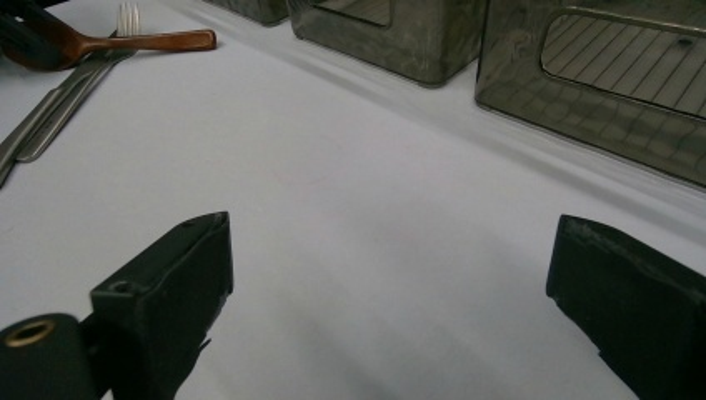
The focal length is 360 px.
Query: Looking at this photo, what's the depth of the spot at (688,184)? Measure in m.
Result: 0.158
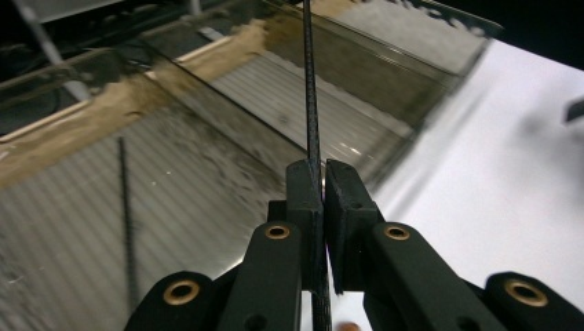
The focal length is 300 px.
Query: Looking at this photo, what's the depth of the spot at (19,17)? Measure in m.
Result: 1.216
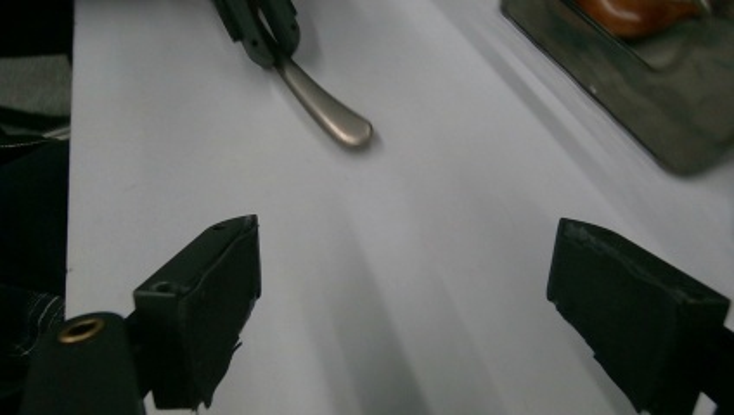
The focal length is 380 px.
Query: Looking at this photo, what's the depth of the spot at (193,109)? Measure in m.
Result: 0.214
